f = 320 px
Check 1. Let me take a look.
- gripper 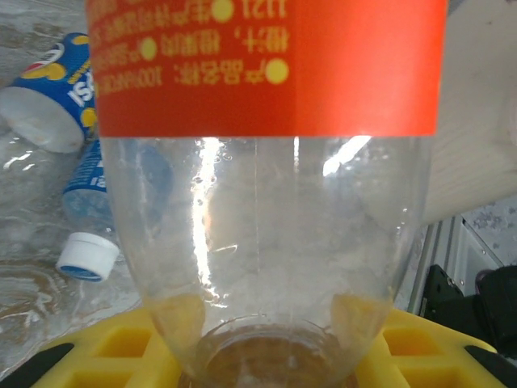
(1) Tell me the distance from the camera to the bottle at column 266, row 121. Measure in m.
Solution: 0.047
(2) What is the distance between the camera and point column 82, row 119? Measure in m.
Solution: 0.221
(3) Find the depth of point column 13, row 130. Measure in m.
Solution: 0.238
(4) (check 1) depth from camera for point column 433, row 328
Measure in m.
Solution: 0.069
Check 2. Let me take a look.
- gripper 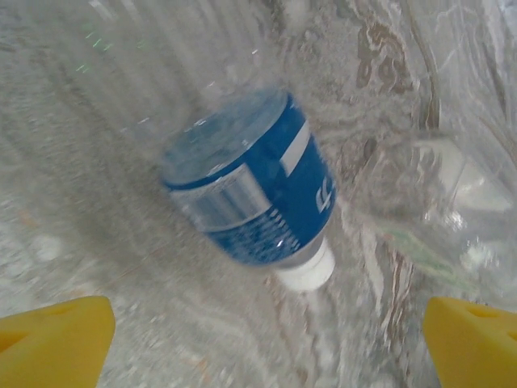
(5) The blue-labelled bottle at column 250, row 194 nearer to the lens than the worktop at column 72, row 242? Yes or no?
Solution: Yes.
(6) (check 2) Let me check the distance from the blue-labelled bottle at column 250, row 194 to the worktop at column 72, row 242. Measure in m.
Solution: 0.086
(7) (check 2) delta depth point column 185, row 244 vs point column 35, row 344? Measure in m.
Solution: 0.089
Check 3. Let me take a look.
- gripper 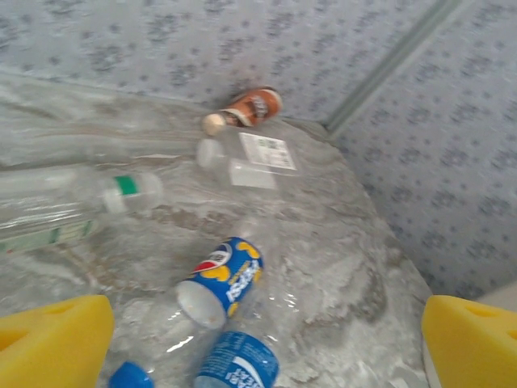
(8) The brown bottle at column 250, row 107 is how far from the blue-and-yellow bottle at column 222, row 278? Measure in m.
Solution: 0.325
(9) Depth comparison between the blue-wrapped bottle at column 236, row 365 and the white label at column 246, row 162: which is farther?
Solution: white label
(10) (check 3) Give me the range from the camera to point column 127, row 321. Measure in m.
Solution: 0.287
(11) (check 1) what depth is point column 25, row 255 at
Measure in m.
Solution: 0.206
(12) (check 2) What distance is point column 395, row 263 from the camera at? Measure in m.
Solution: 0.215
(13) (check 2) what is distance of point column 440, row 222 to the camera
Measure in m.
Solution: 0.153
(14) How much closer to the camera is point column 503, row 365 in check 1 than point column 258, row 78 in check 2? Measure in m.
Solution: 0.112
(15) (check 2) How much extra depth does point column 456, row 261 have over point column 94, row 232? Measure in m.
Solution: 0.031
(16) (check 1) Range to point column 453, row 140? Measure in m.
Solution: 0.356
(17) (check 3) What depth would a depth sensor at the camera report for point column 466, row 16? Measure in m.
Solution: 0.595
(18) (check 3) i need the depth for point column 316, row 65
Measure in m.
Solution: 0.620
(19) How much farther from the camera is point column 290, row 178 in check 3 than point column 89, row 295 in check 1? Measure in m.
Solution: 0.345
